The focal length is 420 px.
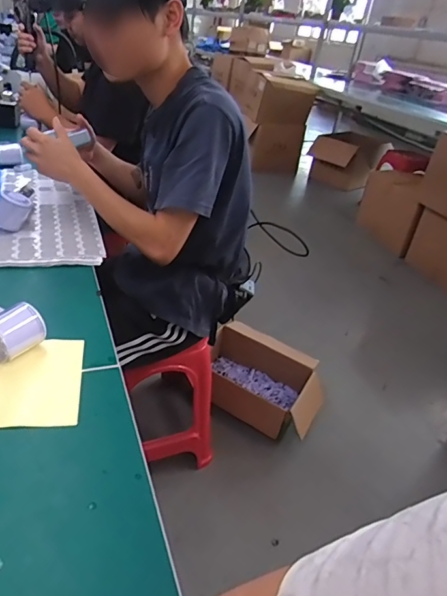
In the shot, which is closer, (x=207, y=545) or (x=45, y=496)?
(x=45, y=496)

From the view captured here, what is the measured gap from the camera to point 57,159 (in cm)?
74.2

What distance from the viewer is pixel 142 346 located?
3.118ft

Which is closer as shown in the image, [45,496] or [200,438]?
[45,496]

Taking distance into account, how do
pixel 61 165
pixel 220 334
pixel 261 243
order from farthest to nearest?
pixel 261 243 → pixel 220 334 → pixel 61 165

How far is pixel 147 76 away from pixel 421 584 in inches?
31.41

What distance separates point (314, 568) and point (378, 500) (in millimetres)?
1116

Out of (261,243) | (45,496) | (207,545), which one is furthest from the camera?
(261,243)

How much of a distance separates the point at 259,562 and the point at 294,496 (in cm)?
17.7

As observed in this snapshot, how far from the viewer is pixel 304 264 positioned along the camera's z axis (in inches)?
82.97

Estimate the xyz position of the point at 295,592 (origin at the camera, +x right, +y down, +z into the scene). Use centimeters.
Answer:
(3.6, 15.3, 23.8)

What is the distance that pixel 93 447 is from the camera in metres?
0.445

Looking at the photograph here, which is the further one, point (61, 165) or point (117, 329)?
point (117, 329)

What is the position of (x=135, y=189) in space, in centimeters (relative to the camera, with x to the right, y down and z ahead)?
(-23.4, -28.6, 108.2)

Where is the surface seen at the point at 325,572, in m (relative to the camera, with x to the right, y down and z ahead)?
(0.052, 0.141, 0.236)

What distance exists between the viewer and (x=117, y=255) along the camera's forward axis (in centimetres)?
106.1

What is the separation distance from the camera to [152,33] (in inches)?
26.84

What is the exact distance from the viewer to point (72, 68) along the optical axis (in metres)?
2.010

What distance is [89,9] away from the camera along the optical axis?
0.656 m

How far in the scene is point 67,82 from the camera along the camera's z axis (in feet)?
4.624

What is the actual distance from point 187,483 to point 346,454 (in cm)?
47.9

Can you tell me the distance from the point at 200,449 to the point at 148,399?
0.997 ft

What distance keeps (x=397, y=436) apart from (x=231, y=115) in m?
1.337
